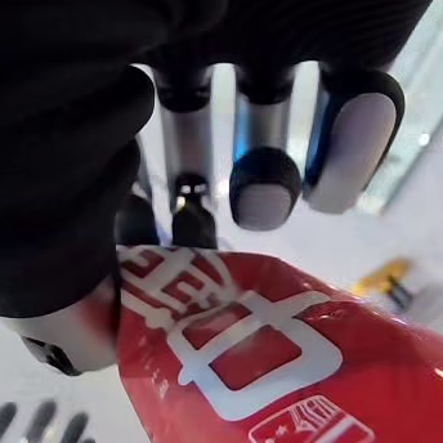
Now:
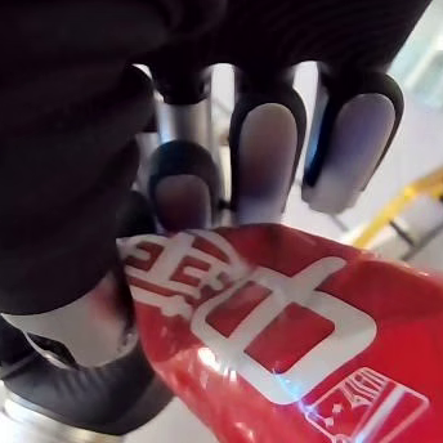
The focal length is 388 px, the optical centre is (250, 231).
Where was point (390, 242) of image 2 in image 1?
hidden
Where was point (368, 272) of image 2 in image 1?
on the gripper
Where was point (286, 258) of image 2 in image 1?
on the gripper
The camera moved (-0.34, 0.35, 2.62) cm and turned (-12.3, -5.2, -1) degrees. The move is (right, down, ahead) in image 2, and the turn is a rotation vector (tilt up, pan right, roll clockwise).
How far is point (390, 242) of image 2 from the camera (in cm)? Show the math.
In image 1: hidden, so can't triangulate
Estimated depth ≈ 48.0 cm
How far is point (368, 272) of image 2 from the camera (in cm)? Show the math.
In image 1: it moves with the camera, so can't triangulate
Estimated depth ≈ 8.9 cm
